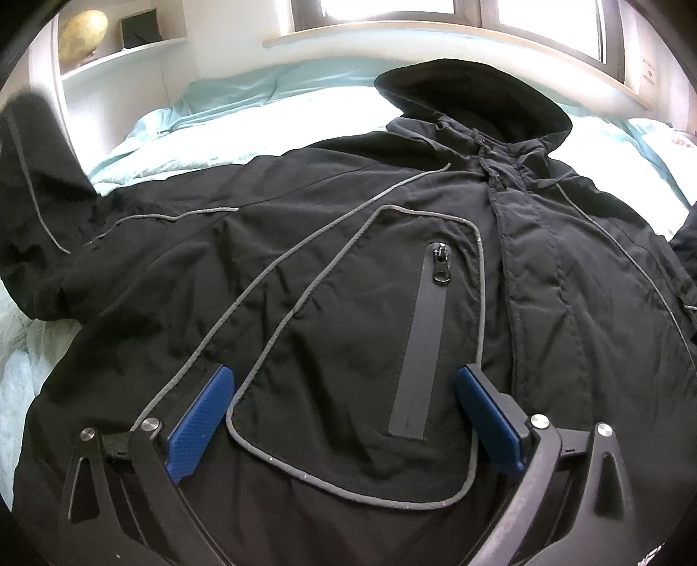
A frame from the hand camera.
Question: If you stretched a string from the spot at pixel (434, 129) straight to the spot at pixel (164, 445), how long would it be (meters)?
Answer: 0.325 m

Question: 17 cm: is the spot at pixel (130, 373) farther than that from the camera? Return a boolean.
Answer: false

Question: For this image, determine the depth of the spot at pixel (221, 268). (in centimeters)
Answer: 14.6 cm

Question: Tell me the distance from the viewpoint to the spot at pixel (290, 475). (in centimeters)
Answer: 7.3 cm

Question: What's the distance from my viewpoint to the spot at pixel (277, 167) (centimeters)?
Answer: 23.3 cm

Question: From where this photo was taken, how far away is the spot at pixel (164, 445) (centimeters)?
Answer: 5.2 cm

